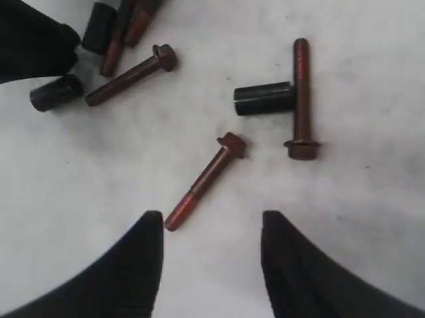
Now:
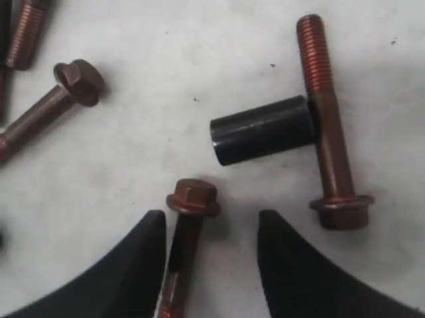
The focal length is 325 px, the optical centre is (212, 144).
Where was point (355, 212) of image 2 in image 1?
[307, 148]
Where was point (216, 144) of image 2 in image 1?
[236, 101]
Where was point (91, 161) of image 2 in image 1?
[160, 105]
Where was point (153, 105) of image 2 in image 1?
[203, 77]
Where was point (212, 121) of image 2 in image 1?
[235, 89]
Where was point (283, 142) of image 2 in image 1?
[274, 105]
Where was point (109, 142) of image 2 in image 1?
[173, 96]
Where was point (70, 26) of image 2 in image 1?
[163, 25]
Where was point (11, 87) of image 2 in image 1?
[120, 56]
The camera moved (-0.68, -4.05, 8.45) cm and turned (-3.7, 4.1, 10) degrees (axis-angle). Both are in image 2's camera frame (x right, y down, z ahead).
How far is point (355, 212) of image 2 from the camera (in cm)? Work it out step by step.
Same point in image 1: (307, 148)
Lens distortion: small
With the camera's turn undone = (307, 148) rotated by (3.7, -4.1, -10) degrees = (280, 113)
Shift in y = 113 − 212 = -99 px
Pixels from centre = 113 − 144 = -31 px
Depth = (focal length × move down − pixels from centre × move ahead) / shift = (325 × (-4.05) − (-31) × 8.45) / (-99) = (-1316.25 − (-261.95)) / (-99) = -1054.3 / (-99) = 10.6 cm
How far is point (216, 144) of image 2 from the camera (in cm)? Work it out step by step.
Same point in image 1: (236, 101)
Lens distortion: small
With the camera's turn undone = (236, 101) rotated by (3.7, -4.1, -10) degrees = (203, 78)
Shift in y = 78 − 144 = -66 px
Pixels from centre = 78 − 144 = -66 px
Depth = (focal length × move down − pixels from centre × move ahead) / shift = (325 × (-4.05) − (-66) × 8.45) / (-66) = (-1316.25 − (-557.7)) / (-66) = -758.55 / (-66) = 11.5 cm
